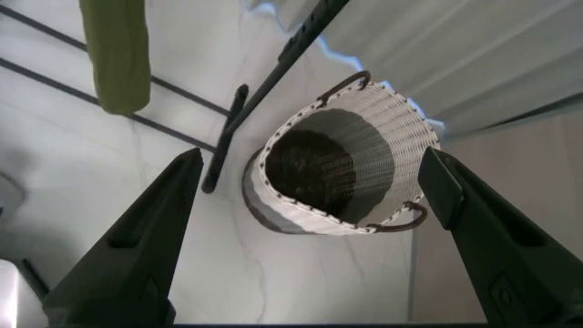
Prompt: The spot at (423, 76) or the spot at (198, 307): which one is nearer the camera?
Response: The spot at (198, 307)

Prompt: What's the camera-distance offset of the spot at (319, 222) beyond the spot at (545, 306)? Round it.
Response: Roughly 50cm

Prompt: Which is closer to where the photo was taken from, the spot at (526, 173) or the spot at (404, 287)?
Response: The spot at (526, 173)

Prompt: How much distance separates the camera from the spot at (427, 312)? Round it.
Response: Roughly 110cm

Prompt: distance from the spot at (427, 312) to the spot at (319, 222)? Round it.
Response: Roughly 80cm

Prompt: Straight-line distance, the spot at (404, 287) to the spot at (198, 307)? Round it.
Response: Roughly 81cm

